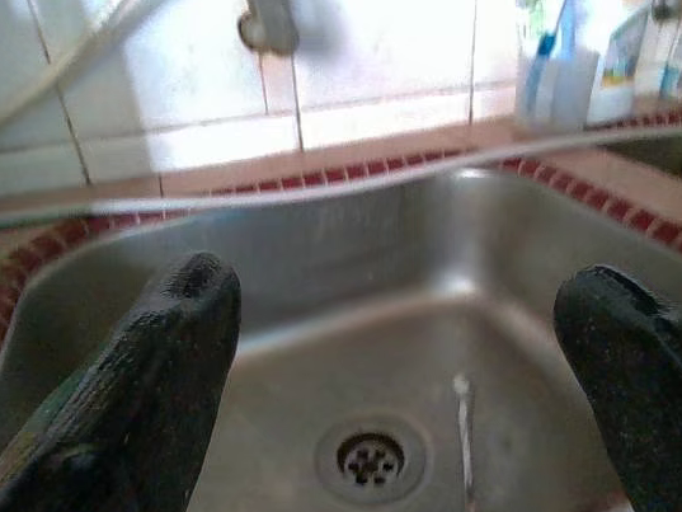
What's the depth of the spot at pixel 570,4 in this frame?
The spot at pixel 570,4 sits about 39.9 centimetres away.

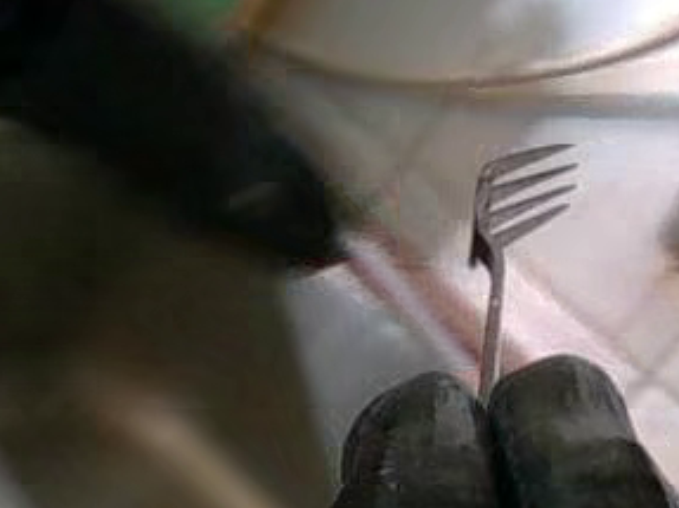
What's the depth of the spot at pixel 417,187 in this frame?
The spot at pixel 417,187 sits about 55.5 centimetres away.

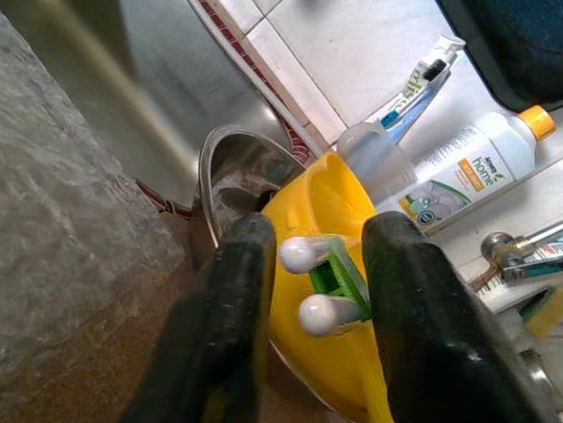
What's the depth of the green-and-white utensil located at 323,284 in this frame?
The green-and-white utensil located at 323,284 sits about 11.3 centimetres away.

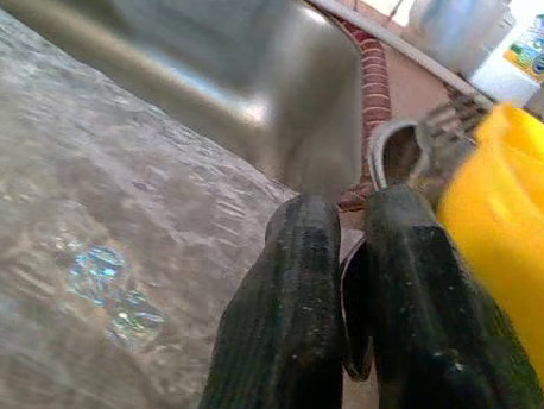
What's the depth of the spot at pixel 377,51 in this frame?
The spot at pixel 377,51 sits about 38.1 centimetres away.

